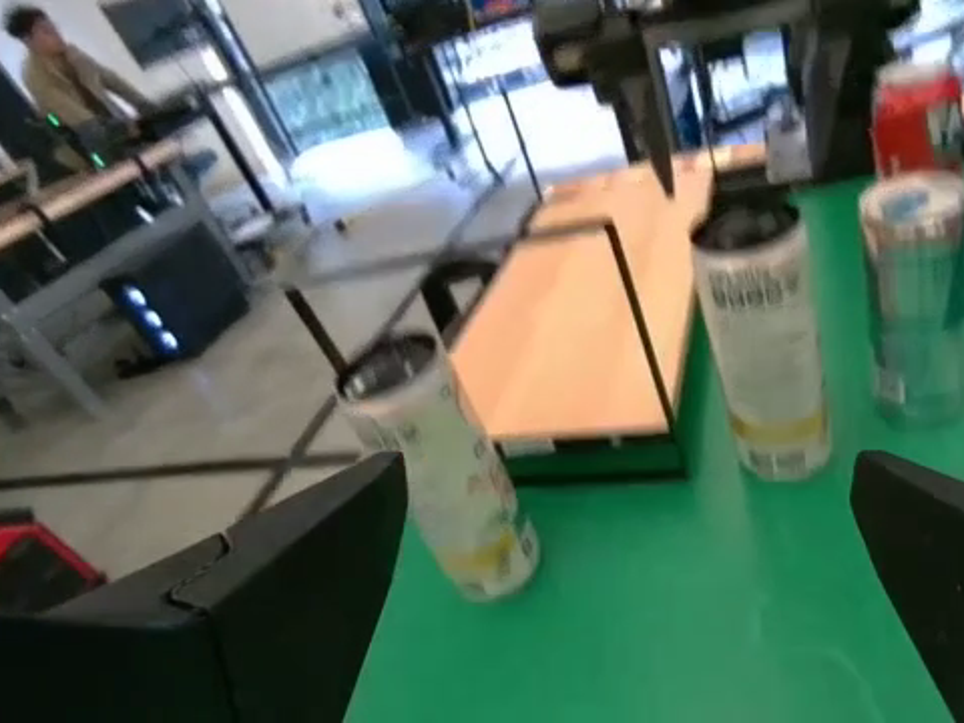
Operator: Which way would you flick the red can seen at <918, 87>, left or right from the camera's view, to widen its gap to the pale can seen at <754, 274>?
Robot: Right.
Operator: If the red can seen at <918, 87> were nudged slightly to the left in the image, would the gap between it and the pale can seen at <754, 274> in the photo shrink?
Robot: Yes.
Operator: Suppose the silver can seen at <914, 207> and the red can seen at <918, 87> were shifted, keeping their distances from the camera, so it looked straight through both. Which would be at the back, the silver can seen at <914, 207> or the red can seen at <918, 87>?
Robot: The red can.
